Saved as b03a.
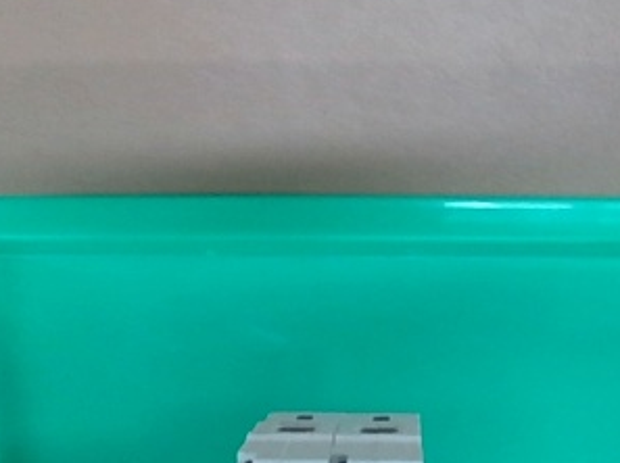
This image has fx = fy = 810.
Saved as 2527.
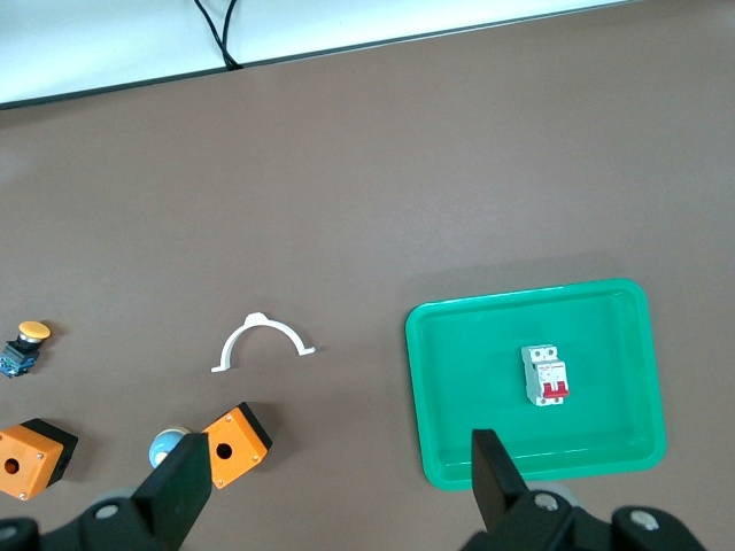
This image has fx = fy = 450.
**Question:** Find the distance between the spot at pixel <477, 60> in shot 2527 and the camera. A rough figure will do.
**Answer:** 64 cm from the camera.

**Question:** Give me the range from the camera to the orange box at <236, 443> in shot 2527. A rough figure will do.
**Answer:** It's roughly 59 cm from the lens.

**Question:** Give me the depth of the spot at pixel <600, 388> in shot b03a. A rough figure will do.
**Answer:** About 29 cm.

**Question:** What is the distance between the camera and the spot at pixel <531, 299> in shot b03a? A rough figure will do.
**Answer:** Roughly 29 cm from the viewpoint.

